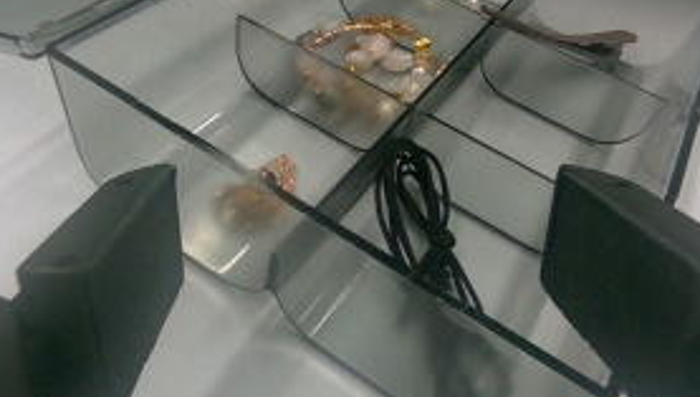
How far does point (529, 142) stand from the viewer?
18.8 cm

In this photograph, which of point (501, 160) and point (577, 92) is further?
point (577, 92)

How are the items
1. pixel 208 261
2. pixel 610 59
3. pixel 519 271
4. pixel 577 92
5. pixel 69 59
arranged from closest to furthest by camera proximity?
1. pixel 69 59
2. pixel 208 261
3. pixel 519 271
4. pixel 577 92
5. pixel 610 59

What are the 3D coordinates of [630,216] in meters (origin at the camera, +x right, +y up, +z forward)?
(0.040, -0.003, 0.080)

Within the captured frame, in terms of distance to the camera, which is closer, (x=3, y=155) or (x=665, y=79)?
(x=3, y=155)

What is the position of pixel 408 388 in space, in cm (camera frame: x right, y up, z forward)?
(1.2, -4.0, 11.5)

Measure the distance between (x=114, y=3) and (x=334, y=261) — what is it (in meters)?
0.081

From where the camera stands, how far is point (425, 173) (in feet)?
0.491

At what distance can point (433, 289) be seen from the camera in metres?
0.089

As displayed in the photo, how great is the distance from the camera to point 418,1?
0.640 feet

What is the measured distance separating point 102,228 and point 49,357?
0.017 meters

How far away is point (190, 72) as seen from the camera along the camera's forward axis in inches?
6.17

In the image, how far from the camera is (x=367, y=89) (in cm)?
15.3

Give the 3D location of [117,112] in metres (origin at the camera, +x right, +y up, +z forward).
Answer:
(-0.046, 0.017, 0.108)

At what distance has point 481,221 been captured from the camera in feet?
0.524

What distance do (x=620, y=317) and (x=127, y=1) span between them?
0.393 ft

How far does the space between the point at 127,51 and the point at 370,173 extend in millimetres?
66

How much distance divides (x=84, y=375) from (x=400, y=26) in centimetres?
16.1

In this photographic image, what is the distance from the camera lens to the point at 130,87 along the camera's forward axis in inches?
5.38

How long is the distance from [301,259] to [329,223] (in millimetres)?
14

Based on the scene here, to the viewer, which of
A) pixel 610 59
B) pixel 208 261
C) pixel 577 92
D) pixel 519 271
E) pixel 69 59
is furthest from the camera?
pixel 610 59

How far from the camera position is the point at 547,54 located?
0.181 meters
